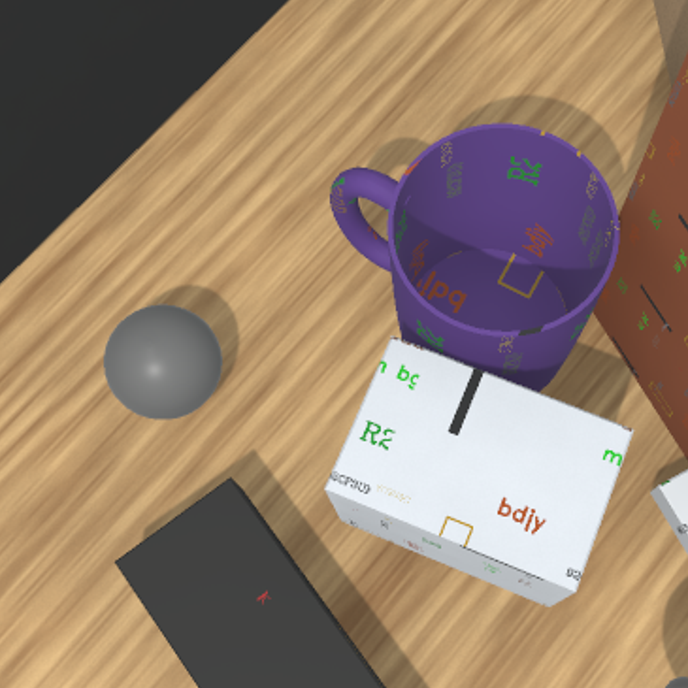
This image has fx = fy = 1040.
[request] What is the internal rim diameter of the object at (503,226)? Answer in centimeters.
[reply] 6.8cm
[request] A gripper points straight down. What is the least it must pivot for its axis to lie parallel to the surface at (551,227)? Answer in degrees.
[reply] 1°
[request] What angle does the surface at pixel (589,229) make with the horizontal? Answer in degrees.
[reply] 89°
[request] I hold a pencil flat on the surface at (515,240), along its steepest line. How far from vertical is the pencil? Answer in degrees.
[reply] 2°
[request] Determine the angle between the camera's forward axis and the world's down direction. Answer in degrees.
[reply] 18°
